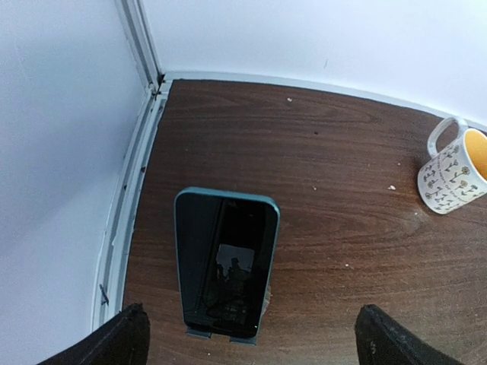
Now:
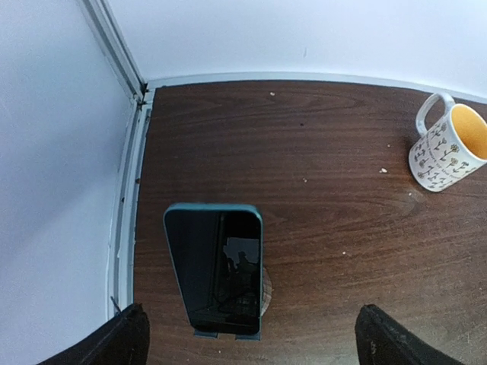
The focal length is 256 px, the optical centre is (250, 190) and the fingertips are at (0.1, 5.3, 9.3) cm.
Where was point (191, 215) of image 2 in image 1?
[204, 201]
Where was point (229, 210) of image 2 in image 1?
[245, 199]
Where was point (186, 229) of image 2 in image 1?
[196, 216]
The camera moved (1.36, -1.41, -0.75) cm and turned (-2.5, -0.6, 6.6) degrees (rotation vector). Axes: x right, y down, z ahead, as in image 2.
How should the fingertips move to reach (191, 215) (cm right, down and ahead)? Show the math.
In image 1: (204, 201)
Lens distortion: small
Without the rotation = (204, 201) rotated by (2.5, 0.6, -6.6) degrees = (208, 195)
Disparity in y = 195 - 215 = -20 px
Pixels from centre = 195 - 190 = 5 px
Depth = (focal length * move down - pixels from centre * move ahead) / disparity = (256 * (-1.41) - 5 * (-0.75)) / (-20) = (-360.96 - (-3.75)) / (-20) = -357.21 / (-20) = 17.9 cm
Right of the camera = (x - centre x) * depth / focal length = (191 - 250) * 17.9 / 256 = -4.1 cm
Down from the camera = (y - centre y) * depth / focal length = (215 - 190) * 17.9 / 256 = 1.7 cm
Offset = (right, down, depth) - fingertips = (-4.1, 1.7, 17.9) - (0.1, 5.3, 9.3) = (-4.2, -3.6, 8.6) cm
Between the fingers? no
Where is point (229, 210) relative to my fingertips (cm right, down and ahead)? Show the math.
In image 1: (245, 199)
Lens distortion: small
Without the rotation = (245, 199) rotated by (2.5, 0.6, -6.6) degrees = (248, 188)
Disparity in y = 188 - 210 = -22 px
Pixels from centre = 188 - 190 = -2 px
Depth = (focal length * move down - pixels from centre * move ahead) / disparity = (256 * (-1.41) - (-2) * (-0.75)) / (-22) = (-360.96 - 1.5) / (-22) = -362.46 / (-22) = 16.5 cm
Right of the camera = (x - centre x) * depth / focal length = (229 - 250) * 16.5 / 256 = -1.4 cm
Down from the camera = (y - centre y) * depth / focal length = (210 - 190) * 16.5 / 256 = 1.3 cm
Offset = (right, down, depth) - fingertips = (-1.4, 1.3, 16.5) - (0.1, 5.3, 9.3) = (-1.5, -4.0, 7.2) cm
Between the fingers? no
